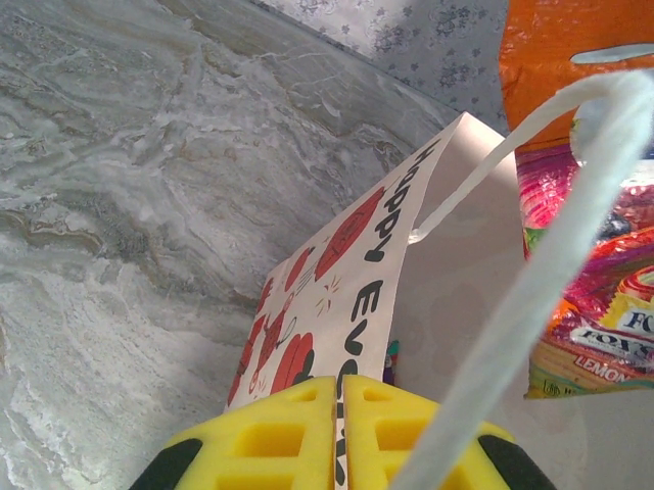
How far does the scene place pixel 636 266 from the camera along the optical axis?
13.4 cm

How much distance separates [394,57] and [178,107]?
1.084 ft

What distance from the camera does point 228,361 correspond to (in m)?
0.347

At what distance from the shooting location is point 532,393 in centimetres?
18.1

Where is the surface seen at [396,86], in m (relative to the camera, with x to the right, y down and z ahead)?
(0.095, -0.232, 0.582)

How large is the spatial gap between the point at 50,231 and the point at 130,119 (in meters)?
0.131

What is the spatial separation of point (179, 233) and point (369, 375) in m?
0.306

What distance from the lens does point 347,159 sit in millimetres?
490

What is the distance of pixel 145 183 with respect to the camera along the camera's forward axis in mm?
371

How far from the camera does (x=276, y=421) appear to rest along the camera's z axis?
7.0cm

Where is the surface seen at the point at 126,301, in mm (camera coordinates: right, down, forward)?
(-170, 46, 329)

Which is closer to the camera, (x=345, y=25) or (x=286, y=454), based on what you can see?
(x=286, y=454)

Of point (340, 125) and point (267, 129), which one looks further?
point (340, 125)

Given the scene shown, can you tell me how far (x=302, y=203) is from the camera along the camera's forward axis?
17.24 inches

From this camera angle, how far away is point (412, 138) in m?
0.556

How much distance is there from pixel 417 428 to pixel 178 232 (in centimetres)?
34.0

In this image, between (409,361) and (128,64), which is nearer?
(409,361)
